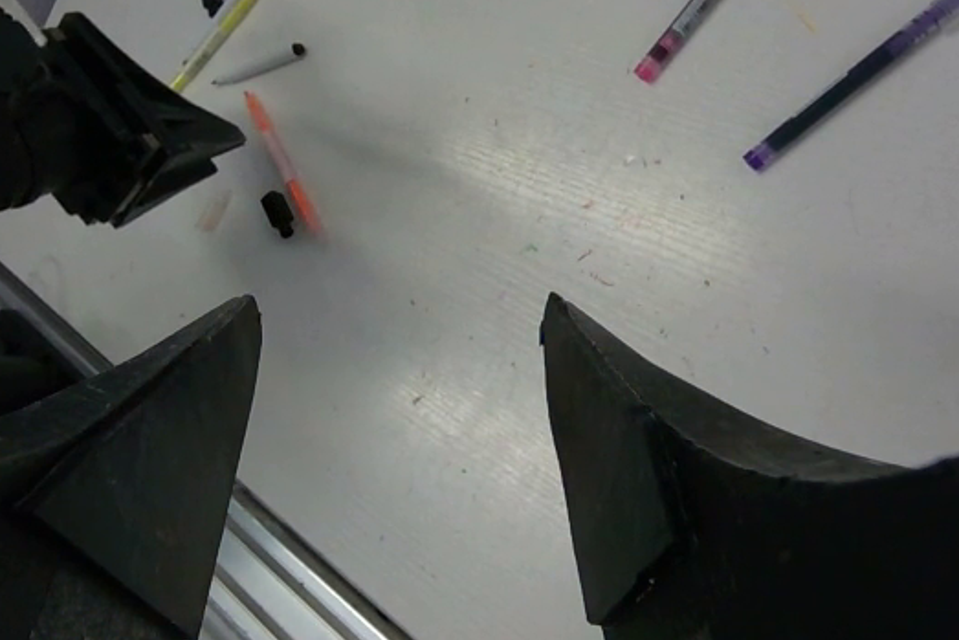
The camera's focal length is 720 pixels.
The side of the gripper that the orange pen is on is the left.
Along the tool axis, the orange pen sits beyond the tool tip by 31.4 centimetres.
